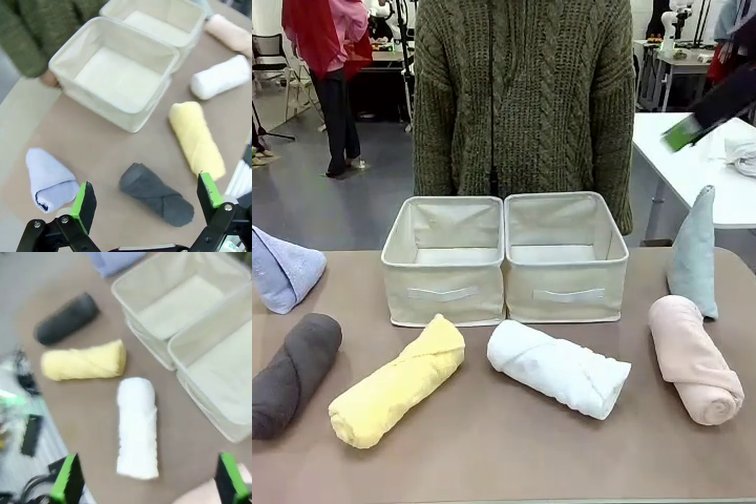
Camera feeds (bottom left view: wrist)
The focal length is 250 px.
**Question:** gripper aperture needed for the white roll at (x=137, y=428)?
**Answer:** 7.9cm

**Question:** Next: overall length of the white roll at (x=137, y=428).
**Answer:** 21.2cm

